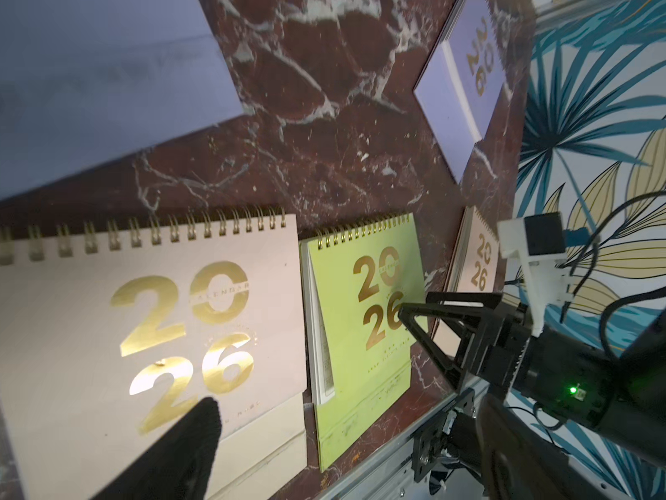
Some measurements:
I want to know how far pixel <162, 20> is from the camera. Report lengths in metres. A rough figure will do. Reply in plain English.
Looking through the camera, pixel <162, 20> is about 0.15 metres away.

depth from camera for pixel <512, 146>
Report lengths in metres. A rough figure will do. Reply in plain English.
The depth of pixel <512, 146> is 0.55 metres.

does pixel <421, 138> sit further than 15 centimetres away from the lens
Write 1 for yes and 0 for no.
1

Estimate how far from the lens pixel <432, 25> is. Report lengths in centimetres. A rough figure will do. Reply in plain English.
In camera coordinates, pixel <432, 25> has a depth of 32 centimetres.

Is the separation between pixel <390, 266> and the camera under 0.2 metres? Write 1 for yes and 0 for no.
0

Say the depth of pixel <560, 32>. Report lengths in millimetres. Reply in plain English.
Pixel <560, 32> has a depth from the camera of 599 millimetres.

